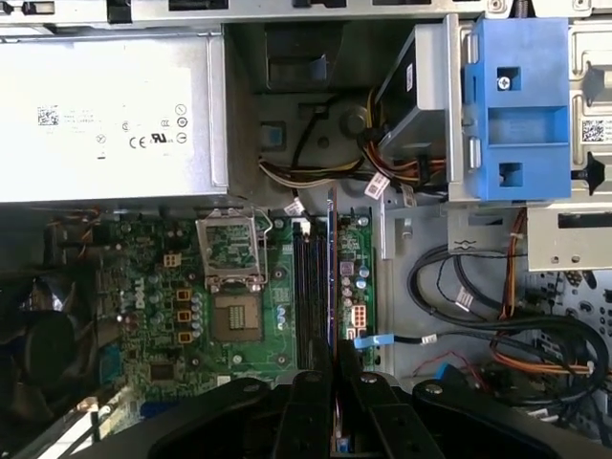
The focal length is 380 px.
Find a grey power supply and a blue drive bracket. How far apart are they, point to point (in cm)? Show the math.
Grey power supply: pixel (106, 115), depth: about 18.0 cm
Blue drive bracket: pixel (507, 106), depth: about 16.8 cm
Difference across the image: about 18.7 cm
Depth difference = 18.0 - 16.8 = 1.2 cm
Total distance = sqrt(difference across the image^2 + depth difference^2) = sqrt(18.7^2 + 1.2^2) = 18.7 cm
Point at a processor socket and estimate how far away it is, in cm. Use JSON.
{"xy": [234, 320], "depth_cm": 32.5}
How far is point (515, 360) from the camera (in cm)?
29.0
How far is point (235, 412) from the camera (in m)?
0.096
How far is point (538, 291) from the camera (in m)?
0.331
